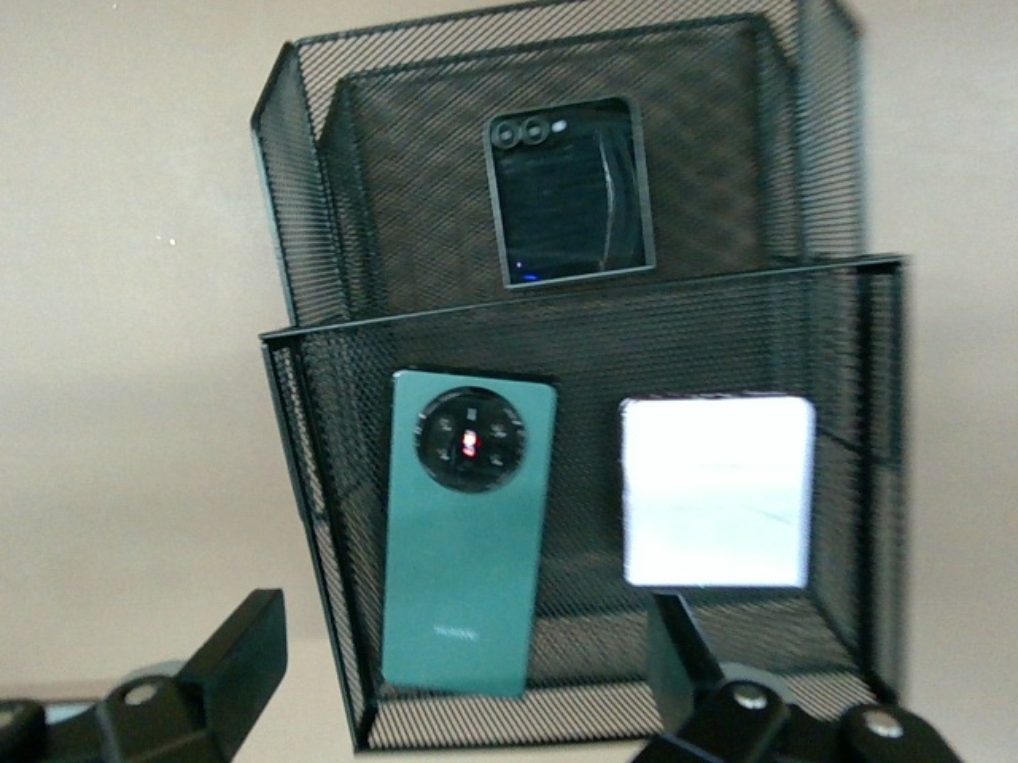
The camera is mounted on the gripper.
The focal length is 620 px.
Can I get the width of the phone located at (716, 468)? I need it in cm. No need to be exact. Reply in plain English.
8 cm wide.
